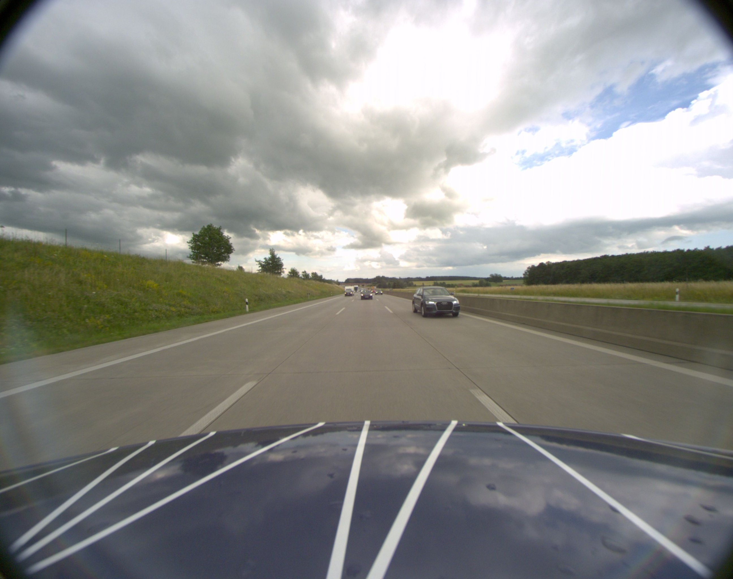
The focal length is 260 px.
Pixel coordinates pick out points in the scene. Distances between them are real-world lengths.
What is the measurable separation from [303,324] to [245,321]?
4.34 meters

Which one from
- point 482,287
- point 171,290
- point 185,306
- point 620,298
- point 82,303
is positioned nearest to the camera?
point 82,303

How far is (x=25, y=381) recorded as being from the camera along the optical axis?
5227mm

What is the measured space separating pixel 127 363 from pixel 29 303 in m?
10.2

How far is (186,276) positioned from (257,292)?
8.35 metres

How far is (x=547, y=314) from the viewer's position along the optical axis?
28.5 feet

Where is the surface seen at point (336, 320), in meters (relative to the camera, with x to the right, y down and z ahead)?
(-1.70, 1.51, 13.96)

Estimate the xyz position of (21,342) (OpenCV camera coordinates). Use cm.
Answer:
(-1208, 175, 898)

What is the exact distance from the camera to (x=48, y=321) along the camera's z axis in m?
10.3

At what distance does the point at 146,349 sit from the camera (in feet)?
26.0

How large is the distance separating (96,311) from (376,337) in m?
14.5

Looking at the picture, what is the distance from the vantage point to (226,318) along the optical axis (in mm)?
15761

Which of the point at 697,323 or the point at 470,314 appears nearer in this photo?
the point at 697,323

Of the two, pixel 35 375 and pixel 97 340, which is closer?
pixel 35 375

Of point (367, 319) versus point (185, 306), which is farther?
point (185, 306)

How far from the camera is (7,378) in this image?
5.49 meters

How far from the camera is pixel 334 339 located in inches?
341

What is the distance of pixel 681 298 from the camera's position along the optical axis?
22663mm

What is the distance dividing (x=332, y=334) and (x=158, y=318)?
40.4ft

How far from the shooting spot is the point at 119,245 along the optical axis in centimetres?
2221

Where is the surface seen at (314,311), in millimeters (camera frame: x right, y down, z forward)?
(-4218, 1474, 20386)

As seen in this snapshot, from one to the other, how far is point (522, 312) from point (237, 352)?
33.3 feet

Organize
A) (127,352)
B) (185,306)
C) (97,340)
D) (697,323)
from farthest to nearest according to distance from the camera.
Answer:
1. (185,306)
2. (97,340)
3. (127,352)
4. (697,323)
